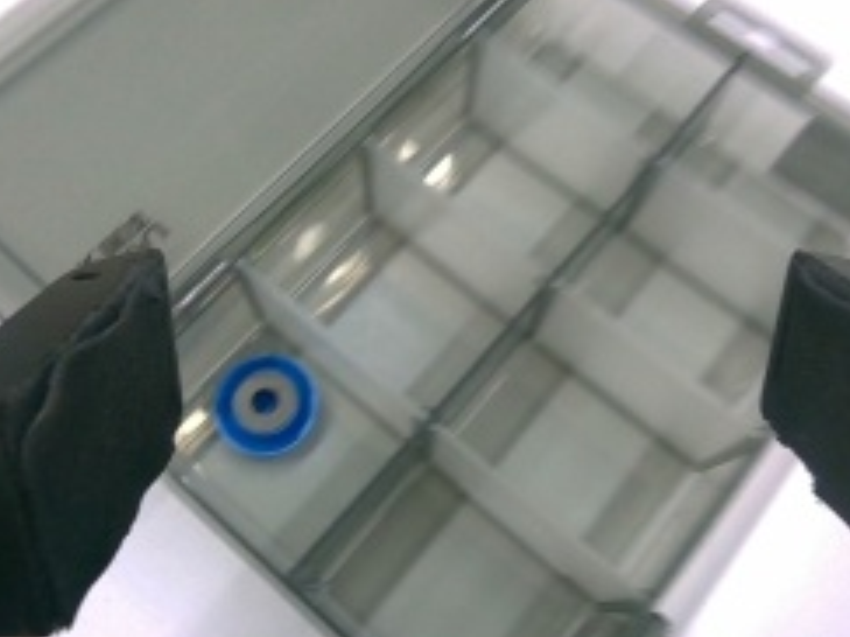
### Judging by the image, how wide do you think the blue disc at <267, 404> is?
The width of the blue disc at <267, 404> is 2.9cm.

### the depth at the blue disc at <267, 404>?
The blue disc at <267, 404> is at a depth of 21.8cm.

